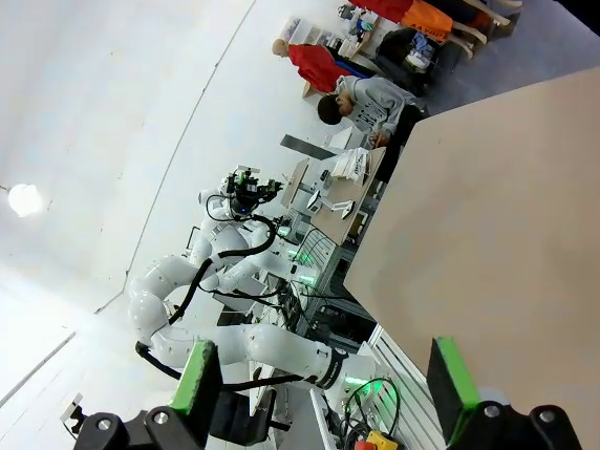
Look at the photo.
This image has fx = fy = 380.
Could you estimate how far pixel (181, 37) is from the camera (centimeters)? Approximately 414.4 centimeters
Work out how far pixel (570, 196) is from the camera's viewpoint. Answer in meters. Approximately 0.444 meters
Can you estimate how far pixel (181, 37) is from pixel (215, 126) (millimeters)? Approximately 1237 millimeters
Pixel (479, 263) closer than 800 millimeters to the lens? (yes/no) Yes
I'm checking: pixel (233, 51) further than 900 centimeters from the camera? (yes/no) No
